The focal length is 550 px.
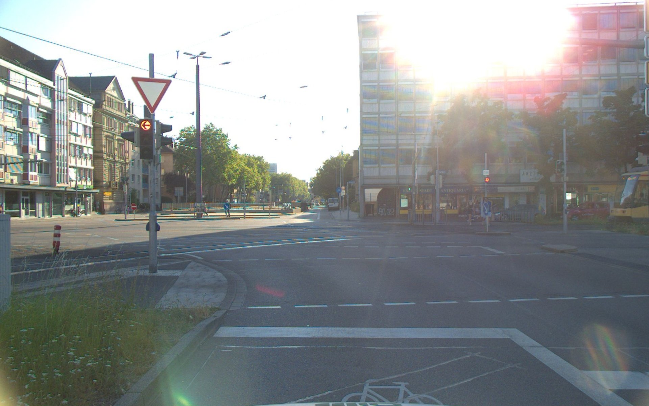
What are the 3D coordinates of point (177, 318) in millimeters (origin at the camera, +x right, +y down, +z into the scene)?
(-1801, 1343, 6470)

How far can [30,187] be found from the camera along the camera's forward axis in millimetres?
62443

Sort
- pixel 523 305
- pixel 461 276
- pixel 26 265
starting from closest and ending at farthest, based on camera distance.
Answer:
pixel 26 265
pixel 523 305
pixel 461 276

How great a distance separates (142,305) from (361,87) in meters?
50.5

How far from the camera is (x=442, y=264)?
536 inches

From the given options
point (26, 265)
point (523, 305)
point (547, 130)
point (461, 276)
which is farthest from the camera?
point (547, 130)

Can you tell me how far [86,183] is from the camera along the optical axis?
3123 inches

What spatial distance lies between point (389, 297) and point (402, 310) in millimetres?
1020

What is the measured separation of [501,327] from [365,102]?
49.8 metres

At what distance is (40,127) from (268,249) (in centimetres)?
6018

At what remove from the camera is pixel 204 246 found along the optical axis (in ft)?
63.4

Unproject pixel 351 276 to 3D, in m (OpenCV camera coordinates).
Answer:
(0.44, 1.51, 11.22)

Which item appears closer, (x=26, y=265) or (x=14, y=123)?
(x=26, y=265)

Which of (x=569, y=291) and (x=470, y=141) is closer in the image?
(x=569, y=291)

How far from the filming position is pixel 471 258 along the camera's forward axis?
14.7 m

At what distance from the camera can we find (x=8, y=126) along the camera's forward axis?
197 ft

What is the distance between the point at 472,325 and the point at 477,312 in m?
0.81

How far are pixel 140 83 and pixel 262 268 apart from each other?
4.67 m

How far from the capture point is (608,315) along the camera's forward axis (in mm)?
7559

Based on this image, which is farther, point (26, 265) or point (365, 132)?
point (365, 132)

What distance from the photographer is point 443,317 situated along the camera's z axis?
7316mm

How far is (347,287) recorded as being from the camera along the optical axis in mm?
9832

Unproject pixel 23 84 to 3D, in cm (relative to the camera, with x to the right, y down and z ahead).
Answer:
(-3486, -1254, 6208)
